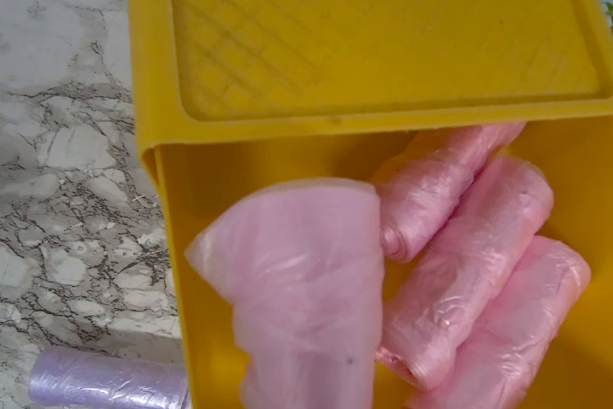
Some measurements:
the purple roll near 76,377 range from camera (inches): 10.0
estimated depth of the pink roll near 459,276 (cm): 15.9
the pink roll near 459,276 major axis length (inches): 4.2
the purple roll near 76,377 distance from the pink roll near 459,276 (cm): 25.2
